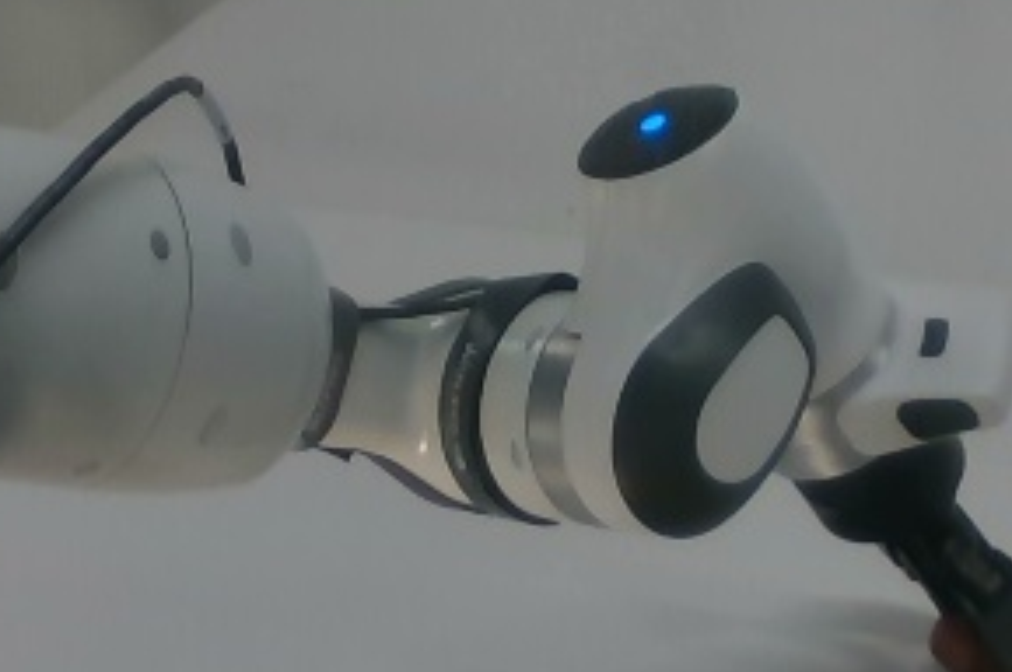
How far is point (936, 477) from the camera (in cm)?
93.4
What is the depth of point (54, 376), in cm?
61.0
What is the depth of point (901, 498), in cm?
93.0
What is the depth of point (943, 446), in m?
0.936
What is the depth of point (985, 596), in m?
0.932
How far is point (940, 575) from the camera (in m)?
0.973
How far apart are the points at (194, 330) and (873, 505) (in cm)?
39.9
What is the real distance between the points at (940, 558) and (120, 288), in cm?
46.5
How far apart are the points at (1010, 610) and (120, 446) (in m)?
0.466
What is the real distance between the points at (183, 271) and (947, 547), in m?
0.447
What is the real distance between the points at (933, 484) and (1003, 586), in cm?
5.4
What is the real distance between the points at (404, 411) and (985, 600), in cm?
27.4
